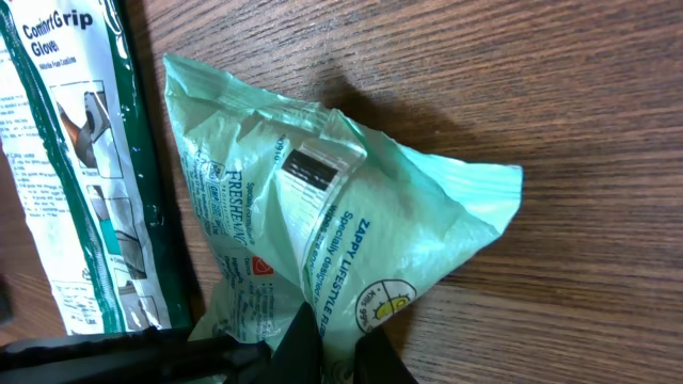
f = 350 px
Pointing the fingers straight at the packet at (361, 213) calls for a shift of 0.2 inches right and 1.5 inches up.
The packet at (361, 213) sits 2.8 inches from the camera.
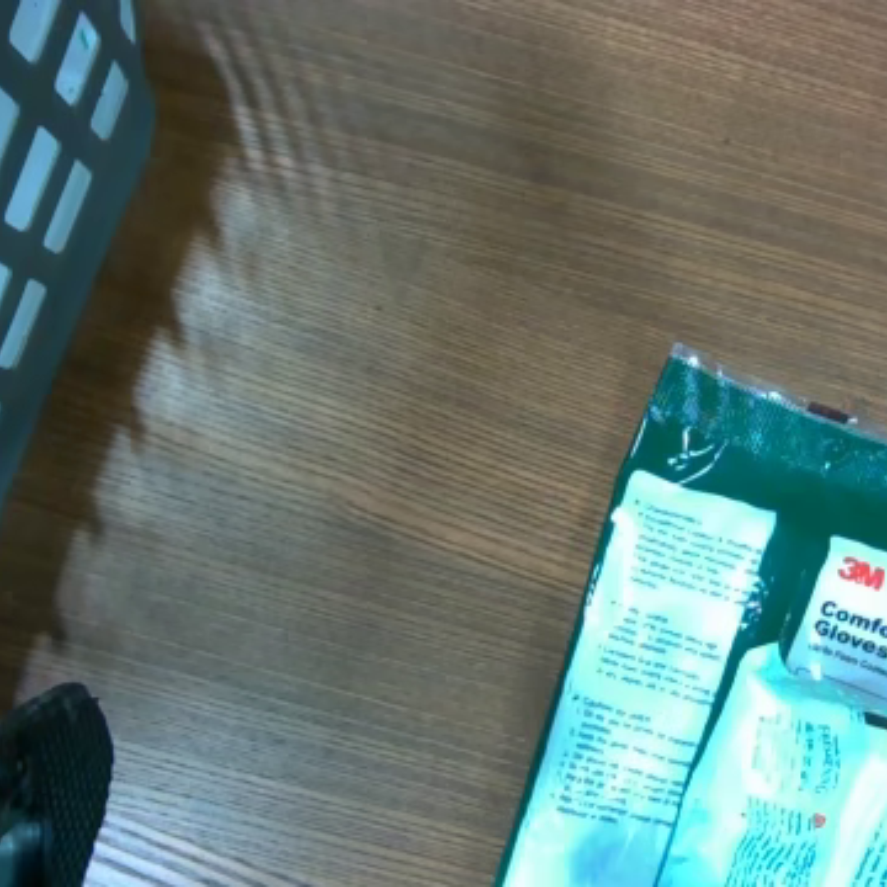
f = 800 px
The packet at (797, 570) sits 10.6 inches from the camera.
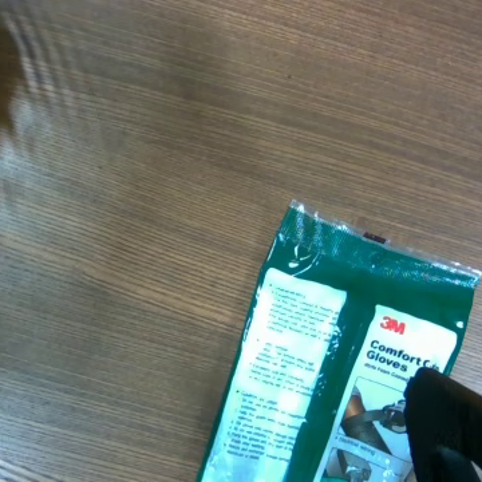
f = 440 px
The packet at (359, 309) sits 10.7 inches from the camera.
